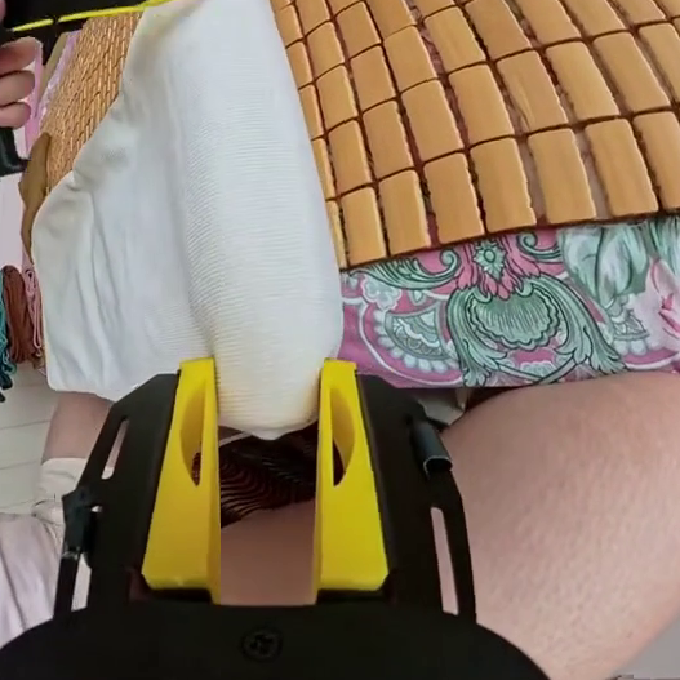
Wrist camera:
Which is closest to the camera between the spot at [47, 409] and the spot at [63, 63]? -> The spot at [63, 63].
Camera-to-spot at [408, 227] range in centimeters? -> 15.6 cm.
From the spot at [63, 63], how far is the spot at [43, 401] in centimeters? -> 120.6 cm.
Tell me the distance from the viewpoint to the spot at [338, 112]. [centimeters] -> 17.0 cm.
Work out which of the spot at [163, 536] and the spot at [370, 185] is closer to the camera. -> The spot at [163, 536].
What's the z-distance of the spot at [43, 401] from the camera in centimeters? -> 108.6 cm.
